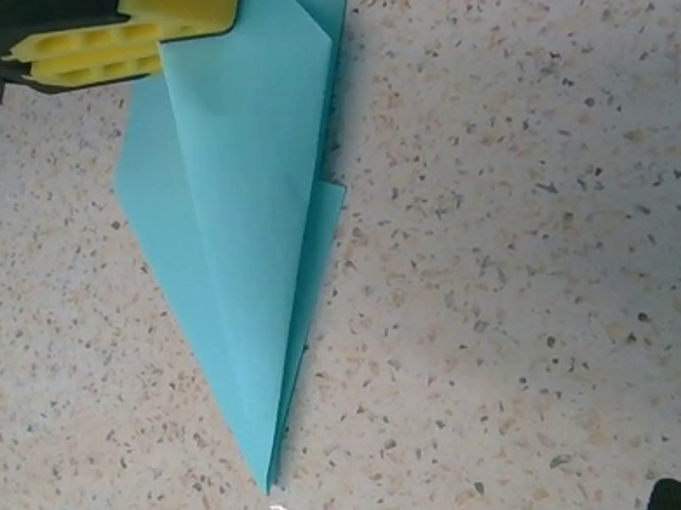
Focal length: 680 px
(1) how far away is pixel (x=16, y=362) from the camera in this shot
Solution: Maybe 27.7 centimeters.
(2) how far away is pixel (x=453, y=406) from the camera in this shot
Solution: Maybe 17.7 centimeters.
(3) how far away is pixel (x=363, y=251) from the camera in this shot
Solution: Maybe 19.7 centimeters.
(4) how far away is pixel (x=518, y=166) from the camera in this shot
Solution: Maybe 17.6 centimeters.
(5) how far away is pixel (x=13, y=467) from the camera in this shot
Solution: Maybe 26.9 centimeters.
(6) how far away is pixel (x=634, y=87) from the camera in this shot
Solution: Maybe 16.4 centimeters.
